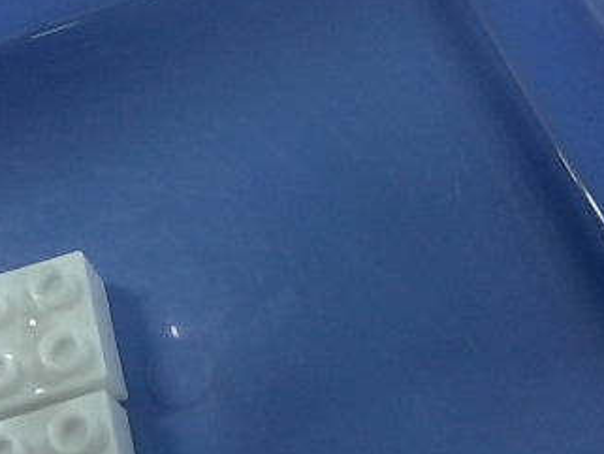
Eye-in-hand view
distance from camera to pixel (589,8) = 21.0 centimeters
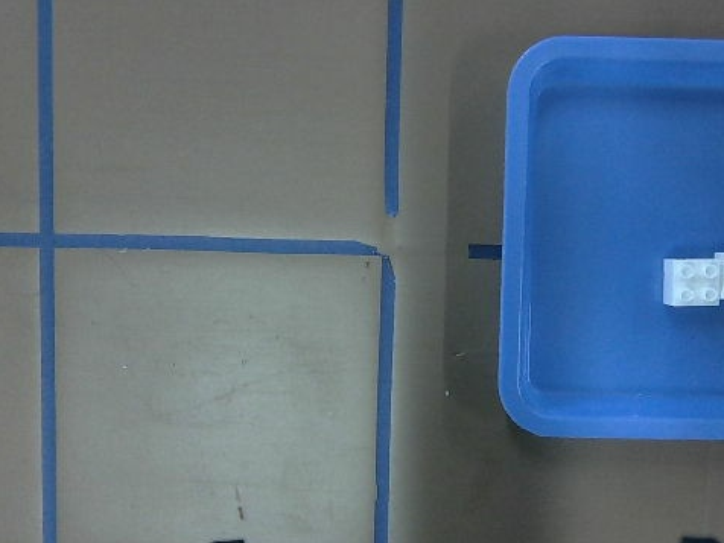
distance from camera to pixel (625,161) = 48.5 centimeters
